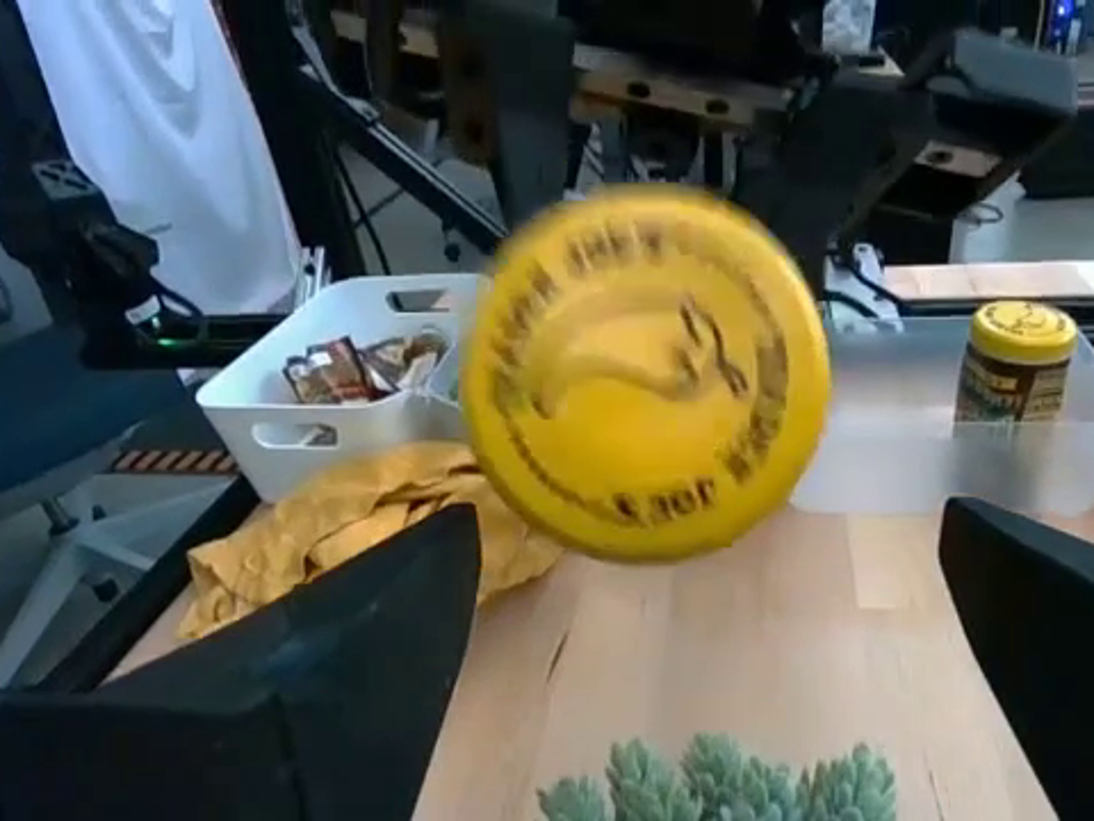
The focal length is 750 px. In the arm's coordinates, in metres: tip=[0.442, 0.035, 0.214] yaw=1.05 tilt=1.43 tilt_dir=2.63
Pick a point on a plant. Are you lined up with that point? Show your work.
Plant: at (728, 787)
Going straight down, the gripper lands at: (708, 535)
Gap right in the picture ≈ 0.003 m
Gap up in the picture ≈ 0.023 m (as if seen from straight overhead; perspective puts the point's pixel below the landing spot)
Picture right, in the arm's axes = (cos(yaw), sin(yaw)) = (cos(1.05), sin(1.05)) = (0.498, 0.867)
Picture up, in the arm's axes = (-sin(yaw), cos(yaw)) = (-0.867, 0.498)
Move = gap right · picture right + gap up · picture up = 0.003 · (0.498, 0.867) + 0.023 · (-0.867, 0.498) = (-0.018, 0.014) m
Goal = tip + move = (0.442, 0.035) + (-0.018, 0.014) = (0.424, 0.049) m
Length of the move = √((-0.018)² + 0.014²) = 0.023 m
Lined up (within 0.02 m)? 0.023 ≥ 0.02, so no
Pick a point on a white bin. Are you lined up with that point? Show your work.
White bin: at (263, 423)
Going straight down, the gripper lands at: (708, 535)
Gap right in the picture ≈ -0.249 m
Gap up in the picture ≈ 0.302 m
Picture right, in the arm's axes = (cos(yaw), sin(yaw)) = (cos(1.05), sin(1.05)) = (0.498, 0.867)
Picture up, in the arm's axes = (-sin(yaw), cos(yaw)) = (-0.867, 0.498)
Move = gap right · picture right + gap up · picture up = -0.249 · (0.498, 0.867) + 0.302 · (-0.867, 0.498) = (-0.386, -0.065) m
Goal = tip + move = (0.442, 0.035) + (-0.386, -0.065) = (0.056, -0.030) m
Length of the move = √((-0.386)² + (-0.065)²) = 0.391 m
Lined up (within 0.02 m)? 0.391 ≥ 0.02, so no
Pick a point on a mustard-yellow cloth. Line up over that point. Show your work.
Mustard-yellow cloth: at (374, 493)
Going straight down, the gripper lands at: (708, 535)
Gap right in the picture ≈ -0.163 m
Gap up in the picture ≈ 0.235 m
Picture right, in the arm's axes = (cos(yaw), sin(yaw)) = (cos(1.05), sin(1.05)) = (0.498, 0.867)
Picture up, in the arm's axes = (-sin(yaw), cos(yaw)) = (-0.867, 0.498)
Move = gap right · picture right + gap up · picture up = -0.163 · (0.498, 0.867) + 0.235 · (-0.867, 0.498) = (-0.285, -0.024) m
Goal = tip + move = (0.442, 0.035) + (-0.285, -0.024) = (0.157, 0.011) m
Length of the move = √((-0.285)² + (-0.024)²) = 0.286 m
Lined up already (within 0.02 m)? 0.286 ≥ 0.02, so no
